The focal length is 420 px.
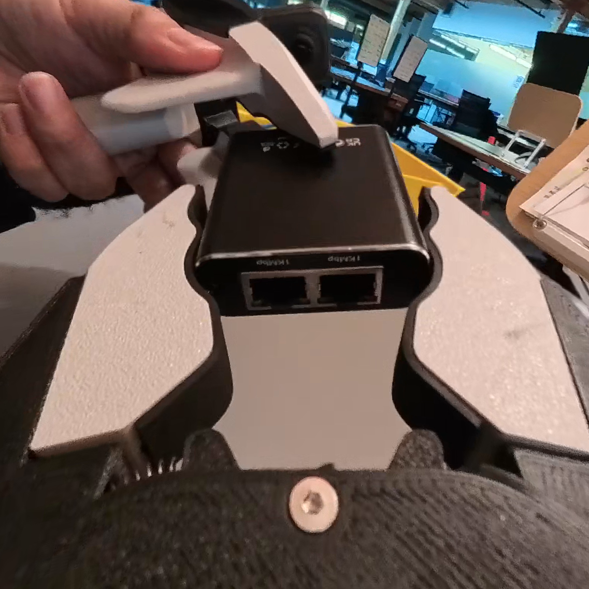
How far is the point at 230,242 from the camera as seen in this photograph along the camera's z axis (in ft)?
0.31

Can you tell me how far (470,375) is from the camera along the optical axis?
72 millimetres

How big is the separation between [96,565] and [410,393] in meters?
0.05

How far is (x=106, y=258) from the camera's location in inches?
3.80

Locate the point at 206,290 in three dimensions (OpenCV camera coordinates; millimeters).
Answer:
(-19, -3, 98)

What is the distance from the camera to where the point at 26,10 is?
14.3 centimetres

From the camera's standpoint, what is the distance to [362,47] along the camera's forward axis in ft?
8.61

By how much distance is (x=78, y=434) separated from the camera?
0.222 ft

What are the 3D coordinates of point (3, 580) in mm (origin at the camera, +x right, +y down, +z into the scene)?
(-30, 29, 53)

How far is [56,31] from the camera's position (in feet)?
0.48

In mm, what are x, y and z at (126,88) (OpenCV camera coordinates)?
(-52, -65, 121)

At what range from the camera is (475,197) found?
2.83 meters

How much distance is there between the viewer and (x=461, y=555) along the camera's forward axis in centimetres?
5.2
